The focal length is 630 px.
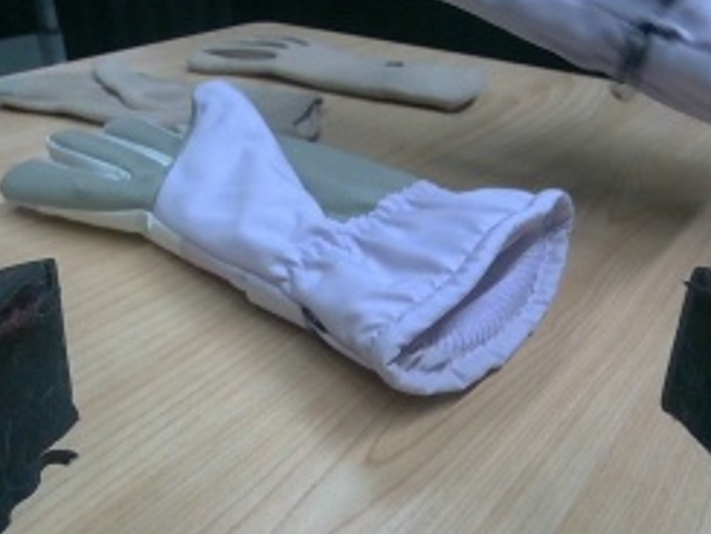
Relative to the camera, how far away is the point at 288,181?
244mm

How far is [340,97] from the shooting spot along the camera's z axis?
46.3 cm

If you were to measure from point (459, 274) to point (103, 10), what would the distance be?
1.728 m

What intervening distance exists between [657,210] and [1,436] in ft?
1.014

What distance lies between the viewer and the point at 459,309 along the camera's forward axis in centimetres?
19.4

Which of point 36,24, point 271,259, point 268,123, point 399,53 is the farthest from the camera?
point 36,24

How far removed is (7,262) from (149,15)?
164.0cm

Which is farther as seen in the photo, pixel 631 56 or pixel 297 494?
pixel 631 56

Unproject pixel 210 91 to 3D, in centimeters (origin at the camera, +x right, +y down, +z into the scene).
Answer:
(-6.4, -7.7, 27.3)

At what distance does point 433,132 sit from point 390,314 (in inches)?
9.70

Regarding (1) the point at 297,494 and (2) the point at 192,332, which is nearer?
(1) the point at 297,494

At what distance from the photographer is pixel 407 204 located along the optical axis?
0.223m

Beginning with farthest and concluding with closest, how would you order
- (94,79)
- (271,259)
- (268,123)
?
(94,79), (268,123), (271,259)

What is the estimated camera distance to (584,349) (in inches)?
8.61

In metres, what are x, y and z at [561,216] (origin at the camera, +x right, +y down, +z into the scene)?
(0.070, -0.017, 0.221)

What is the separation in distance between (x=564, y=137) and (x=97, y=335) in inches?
11.81

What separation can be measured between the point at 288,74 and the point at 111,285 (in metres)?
0.291

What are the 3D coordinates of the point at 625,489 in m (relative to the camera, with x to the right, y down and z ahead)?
(0.070, 0.058, 0.170)

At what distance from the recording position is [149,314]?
0.227 m

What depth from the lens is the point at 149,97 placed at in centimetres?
44.4

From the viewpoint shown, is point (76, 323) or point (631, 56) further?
point (631, 56)

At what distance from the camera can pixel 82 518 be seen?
0.152 meters

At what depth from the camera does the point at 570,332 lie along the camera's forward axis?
227 millimetres
